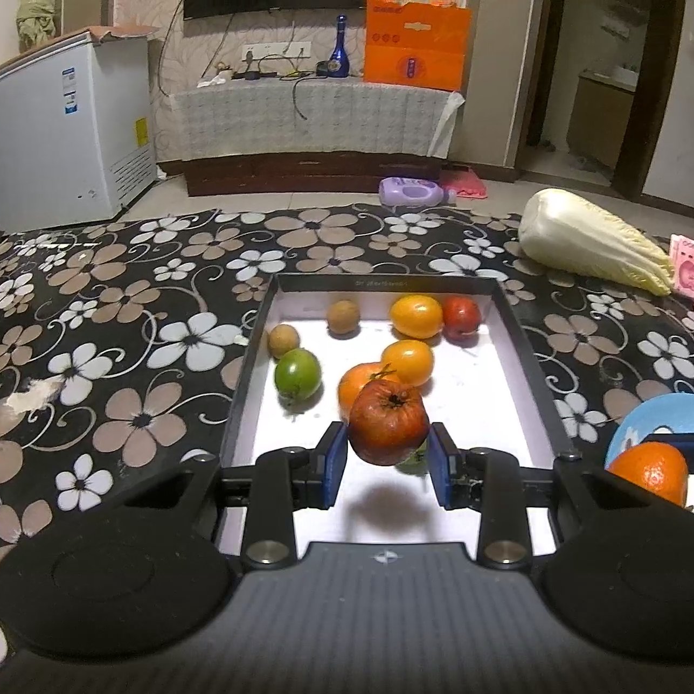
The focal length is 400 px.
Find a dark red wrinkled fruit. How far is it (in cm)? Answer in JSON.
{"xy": [387, 421], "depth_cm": 14.8}
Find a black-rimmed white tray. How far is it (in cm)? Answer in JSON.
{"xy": [524, 367], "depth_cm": 25.3}
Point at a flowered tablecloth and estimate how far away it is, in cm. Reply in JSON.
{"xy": [119, 334], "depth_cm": 28.5}
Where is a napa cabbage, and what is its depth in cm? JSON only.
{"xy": [591, 243], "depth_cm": 37.5}
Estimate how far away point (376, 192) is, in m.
1.71
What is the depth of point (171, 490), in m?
0.08
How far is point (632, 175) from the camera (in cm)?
223.4
